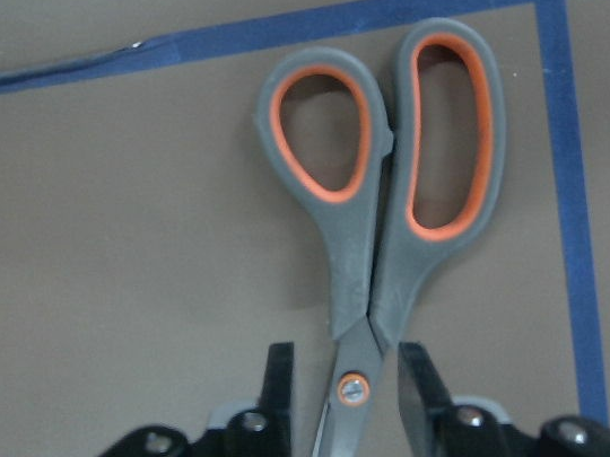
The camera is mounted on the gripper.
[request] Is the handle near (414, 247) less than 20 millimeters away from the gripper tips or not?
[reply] Nope
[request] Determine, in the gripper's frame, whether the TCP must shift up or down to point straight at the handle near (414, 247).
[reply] Up
